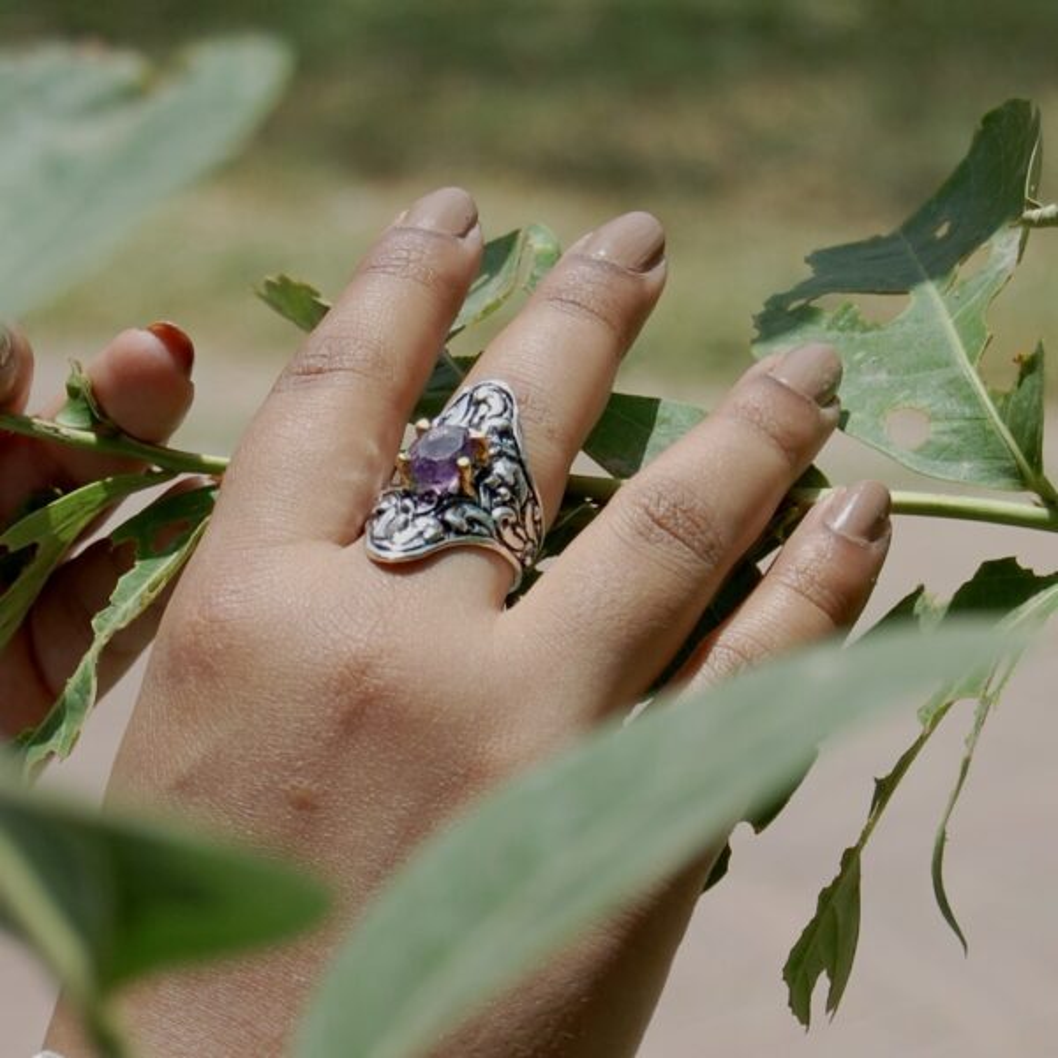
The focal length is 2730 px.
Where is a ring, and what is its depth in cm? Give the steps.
Location: (462, 485)
Opposite edges: (404, 561), (517, 404)
Size in pixels = √((517 − 404)² + (561 − 404)²) = 193 px
Physical size ≈ 3.1 cm
Depth = focal length × physical size ÷ size in pixels = 2730 × 3.1 ÷ 193 = 43.8 cm
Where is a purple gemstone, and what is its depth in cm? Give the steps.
Location: (439, 459)
Opposite edges: (418, 491), (459, 427)
Size in pixels = √((459 − 418)² + (491 − 427)²) = 76 px
Physical size ≈ 1.2 cm
Depth = focal length × physical size ÷ size in pixels = 2730 × 1.2 ÷ 76 = 43.1 cm
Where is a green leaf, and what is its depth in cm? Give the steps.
Location: (935, 320)
Opposite edges: (914, 468), (988, 115)
Size in pixels = √((988 − 914)² + (468 − 115)²) = 361 px
Physical size ≈ 6.2 cm
Depth = focal length × physical size ÷ size in pixels = 2730 × 6.2 ÷ 361 = 46.9 cm
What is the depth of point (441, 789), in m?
0.42
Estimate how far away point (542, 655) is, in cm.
42.7
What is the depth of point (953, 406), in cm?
46.9
